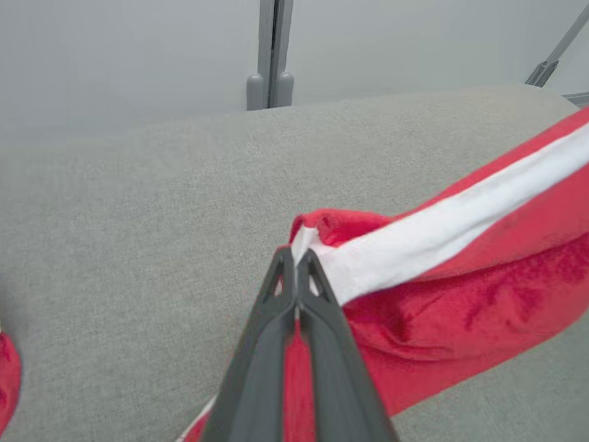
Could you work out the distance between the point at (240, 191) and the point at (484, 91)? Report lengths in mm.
approximately 489 millimetres

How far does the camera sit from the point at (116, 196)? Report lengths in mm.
approximately 280 millimetres

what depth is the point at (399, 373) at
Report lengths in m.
approximately 0.201 metres

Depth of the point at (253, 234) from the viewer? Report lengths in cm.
approximately 26.3 centimetres

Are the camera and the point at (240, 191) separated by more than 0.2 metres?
yes

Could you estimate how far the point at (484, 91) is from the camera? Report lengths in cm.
approximately 52.2 centimetres

